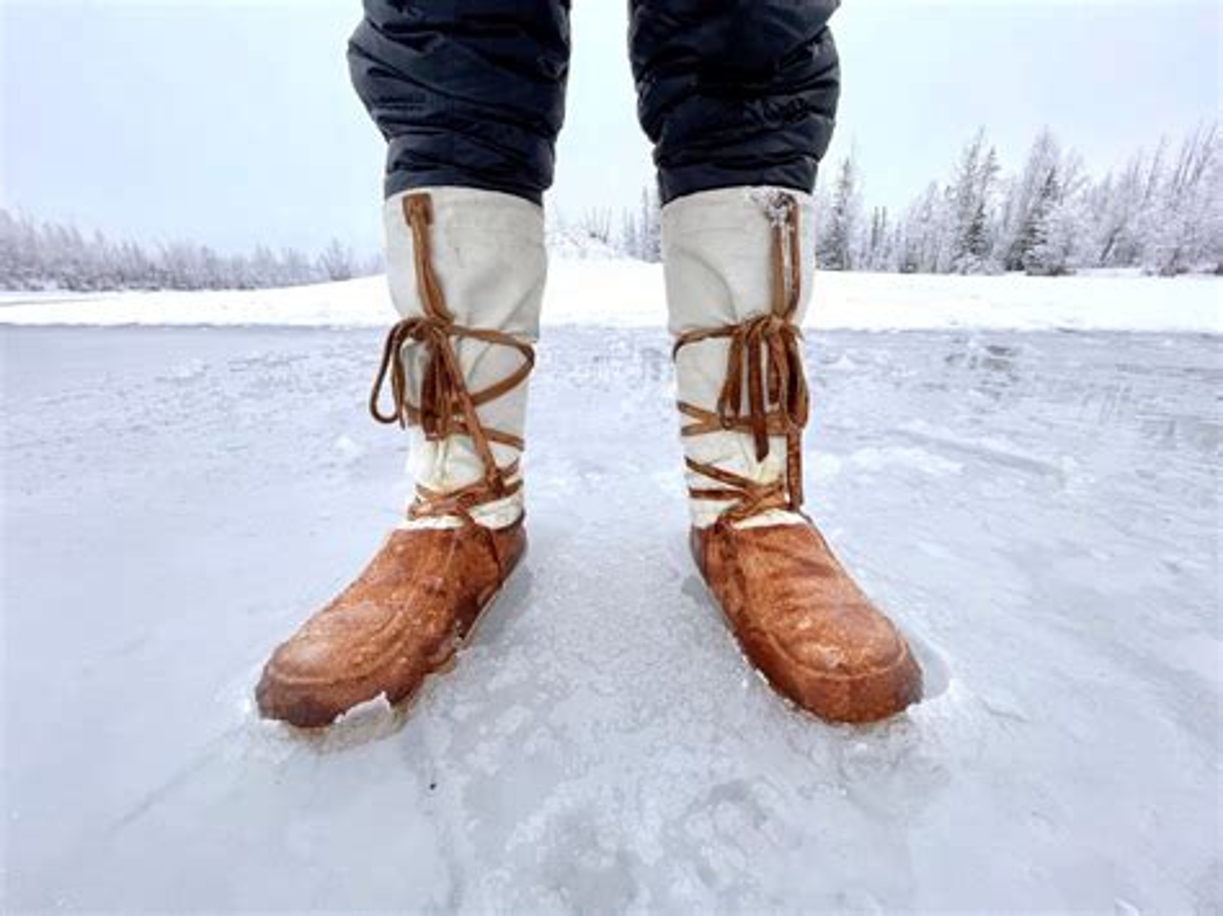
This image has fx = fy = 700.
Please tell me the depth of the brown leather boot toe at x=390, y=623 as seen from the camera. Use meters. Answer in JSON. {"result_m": 0.454}
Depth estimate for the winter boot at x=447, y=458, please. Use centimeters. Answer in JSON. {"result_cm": 55.7}
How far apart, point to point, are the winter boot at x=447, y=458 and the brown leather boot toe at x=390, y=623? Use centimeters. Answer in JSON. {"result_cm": 14.9}
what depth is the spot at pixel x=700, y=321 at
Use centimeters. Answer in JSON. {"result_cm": 55.3}
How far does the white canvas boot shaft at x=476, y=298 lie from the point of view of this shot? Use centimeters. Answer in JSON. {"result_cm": 54.4}
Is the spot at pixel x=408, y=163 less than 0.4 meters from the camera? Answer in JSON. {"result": false}
